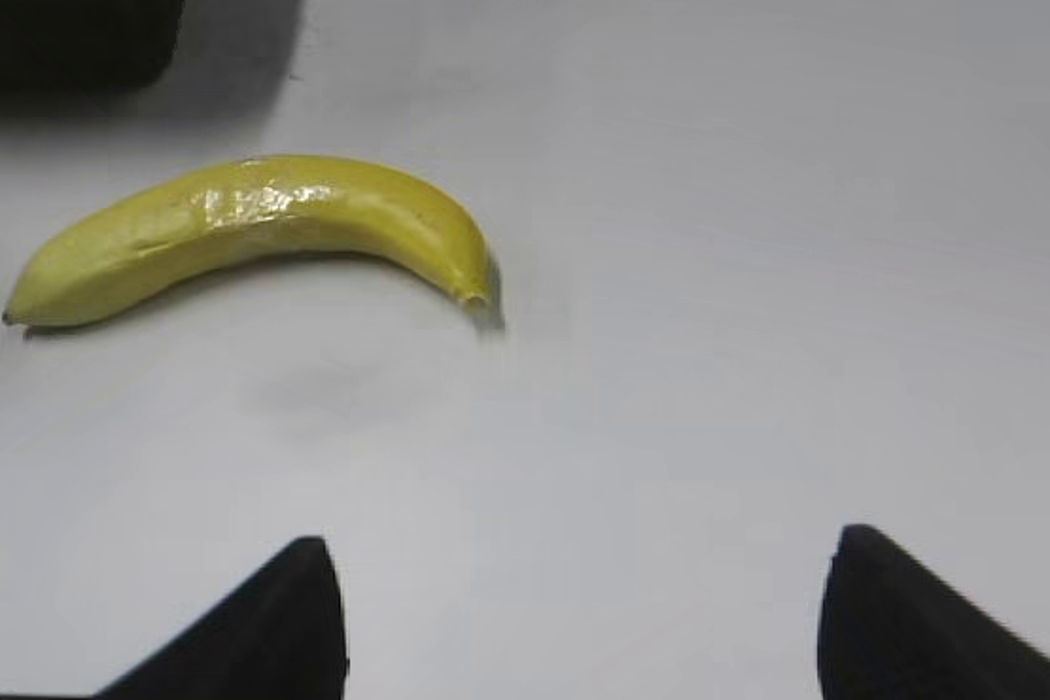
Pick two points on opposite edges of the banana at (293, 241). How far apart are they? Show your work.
Actual span ≈ 16.3 cm
Opposite edges: (46, 243), (484, 241)
Span in the image = sqrt((484 - 46)^2 + (243 - 241)^2) = 438 px
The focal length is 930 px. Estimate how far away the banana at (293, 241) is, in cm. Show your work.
Depth = focal length * actual span / span in the image = 930 * 16.3 / 438 = 34.6 cm
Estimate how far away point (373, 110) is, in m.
0.410
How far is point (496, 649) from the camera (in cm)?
31.7
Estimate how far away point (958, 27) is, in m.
0.431
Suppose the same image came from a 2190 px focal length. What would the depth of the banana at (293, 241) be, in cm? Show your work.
Depth = focal length * actual span / span in the image = 2190 * 16.3 / 438 = 81.5 cm
